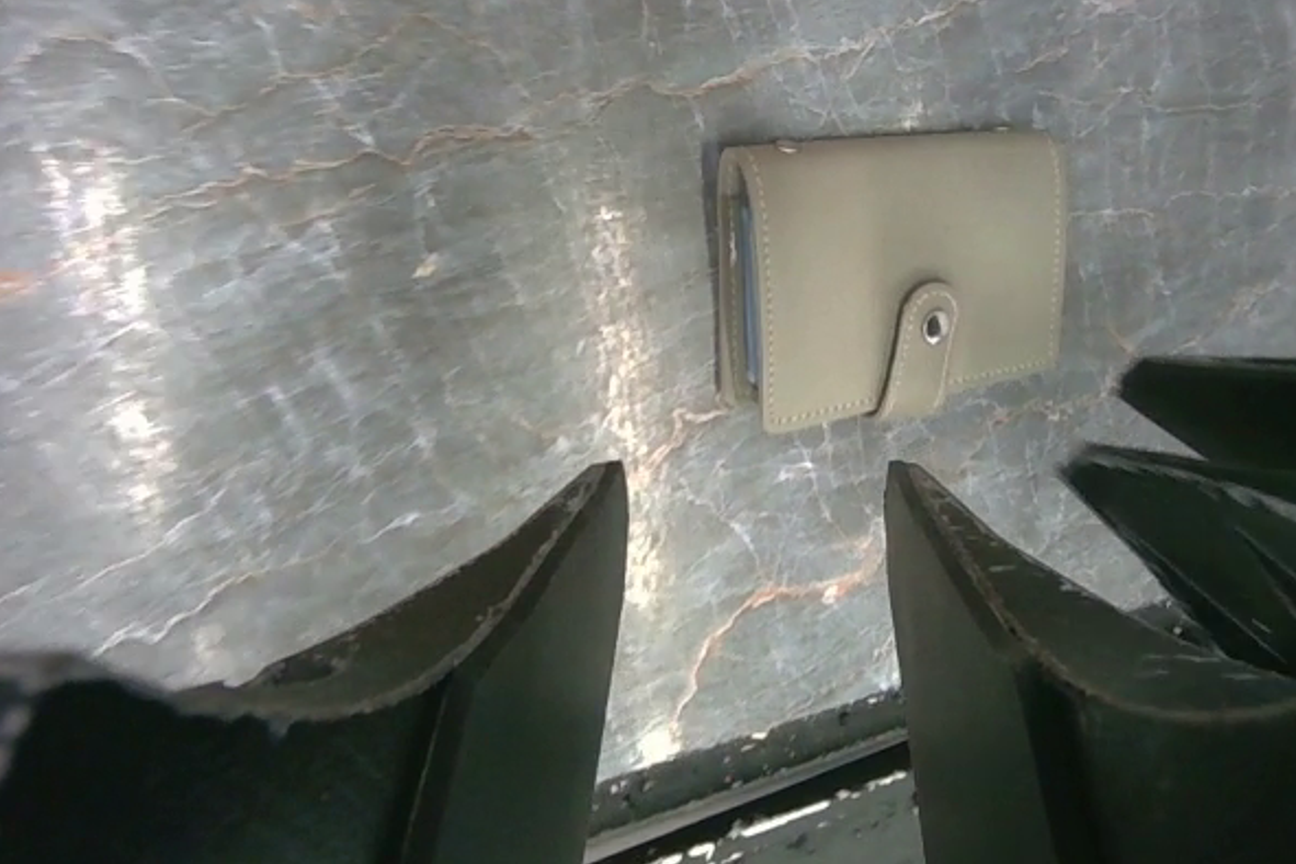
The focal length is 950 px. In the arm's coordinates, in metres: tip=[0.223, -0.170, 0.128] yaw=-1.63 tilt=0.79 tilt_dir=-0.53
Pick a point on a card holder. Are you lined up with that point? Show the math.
Card holder: pixel (891, 233)
Where the gripper would land if lowered vertically: (574, 361)
Gap right in the image ≈ 0.088 m
Gap up in the image ≈ 0.032 m
Image right, in the arm's axes = (cos(yaw), sin(yaw)) = (cos(-1.63), sin(-1.63)) = (-0.059, -0.998)
Image up, in the arm's axes = (-sin(yaw), cos(yaw)) = (0.998, -0.059)
Move = gap right × image right + gap up × image up = 0.088 × (-0.059, -0.998) + 0.032 × (0.998, -0.059) = (0.027, -0.090) m
New position = tip + move = (0.223, -0.170) + (0.027, -0.090) = (0.250, -0.260) m
Length of the move = √(0.027² + (-0.090)²) = 0.094 m
Lined up (within 0.02 m)? 0.094 ≥ 0.02, so no
